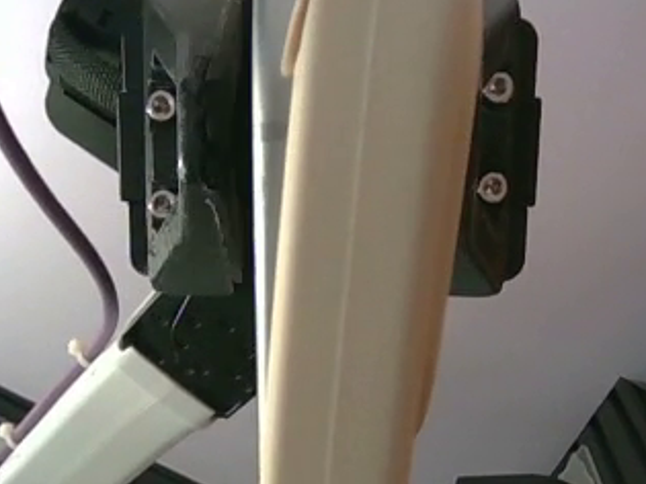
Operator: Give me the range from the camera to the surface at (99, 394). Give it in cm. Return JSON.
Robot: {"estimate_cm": 36.7}
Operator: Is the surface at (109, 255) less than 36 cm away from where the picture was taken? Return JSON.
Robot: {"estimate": false}
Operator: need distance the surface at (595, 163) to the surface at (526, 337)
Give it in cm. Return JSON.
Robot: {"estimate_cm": 15.3}
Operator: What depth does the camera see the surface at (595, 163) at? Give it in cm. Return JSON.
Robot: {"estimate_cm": 63.8}
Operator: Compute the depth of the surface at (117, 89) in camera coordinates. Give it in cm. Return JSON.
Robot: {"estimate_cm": 27.5}
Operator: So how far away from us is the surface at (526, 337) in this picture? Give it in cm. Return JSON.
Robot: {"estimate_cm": 67.8}
